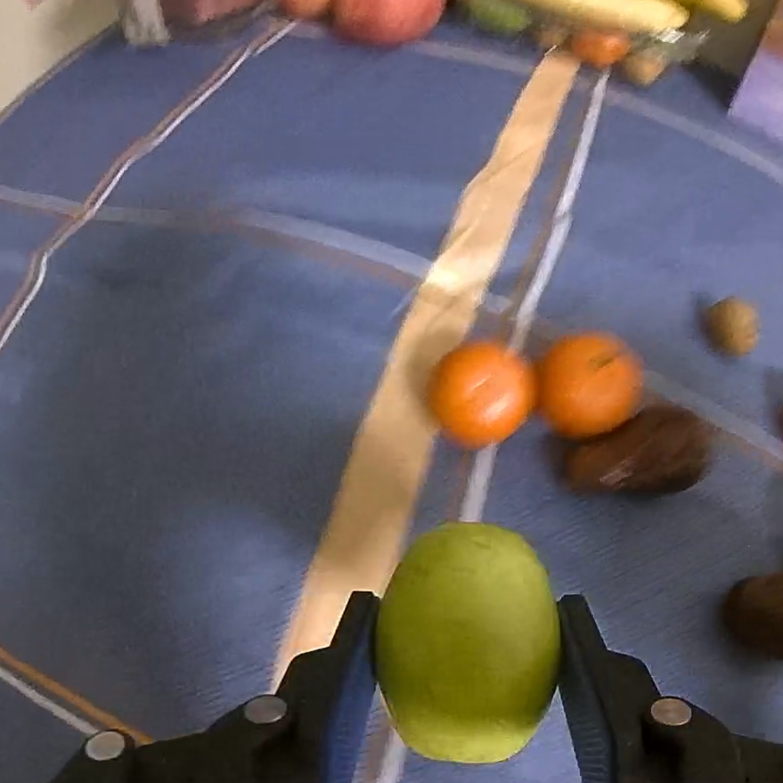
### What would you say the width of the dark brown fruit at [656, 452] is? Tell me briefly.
That'd be about 2.7 centimeters.

